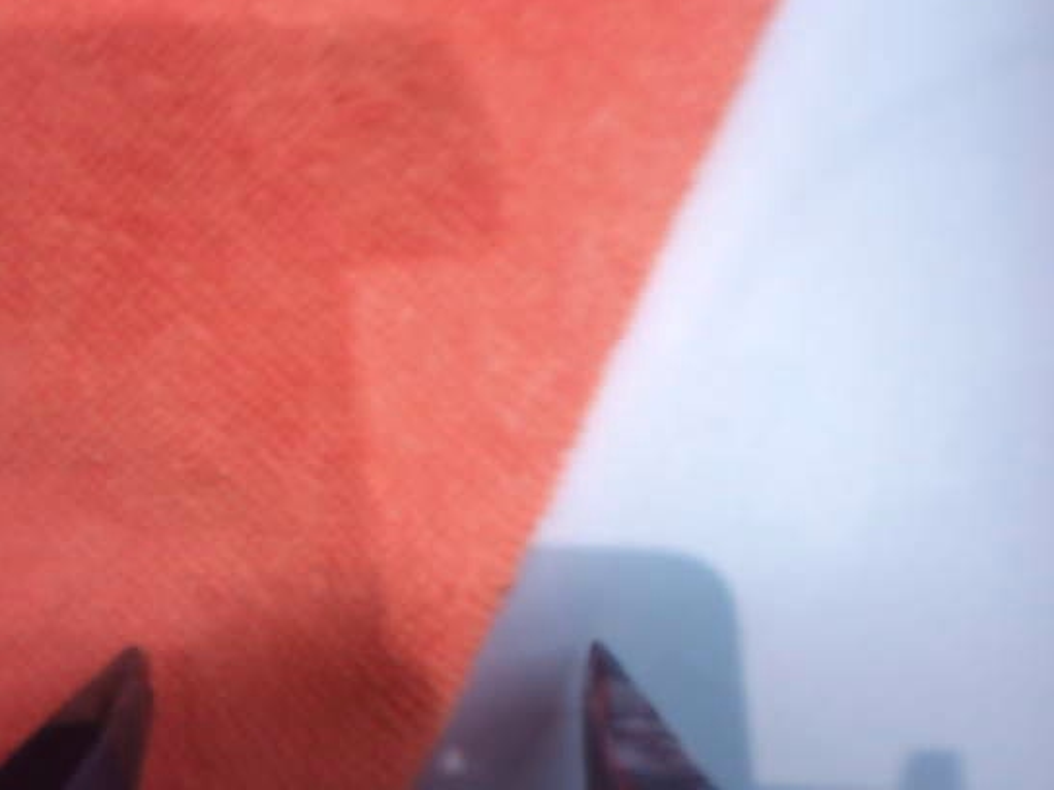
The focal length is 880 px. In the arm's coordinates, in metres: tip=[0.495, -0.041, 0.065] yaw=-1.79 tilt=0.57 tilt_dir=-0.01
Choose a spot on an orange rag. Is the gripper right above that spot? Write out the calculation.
Orange rag: at (249, 187)
Going straight down, the gripper lands at: (383, 647)
Error right in the image ≈ -0.017 m
Error up in the image ≈ 0.055 m
Image right, in the arm's axes = (cos(yaw), sin(yaw)) = (cos(-1.79), sin(-1.79)) = (-0.217, -0.976)
Image up, in the arm's axes = (-sin(yaw), cos(yaw)) = (0.976, -0.217)
Move = error right · image right + error up · image up = -0.017 · (-0.217, -0.976) + 0.055 · (0.976, -0.217) = (0.057, 0.005) m
Goal = tip + move = (0.495, -0.041) + (0.057, 0.005) = (0.552, -0.036) m
Distance to move = √(0.057² + 0.005²) = 0.057 m
Lined up (within 0.02 m)? 0.057 ≥ 0.02, so no
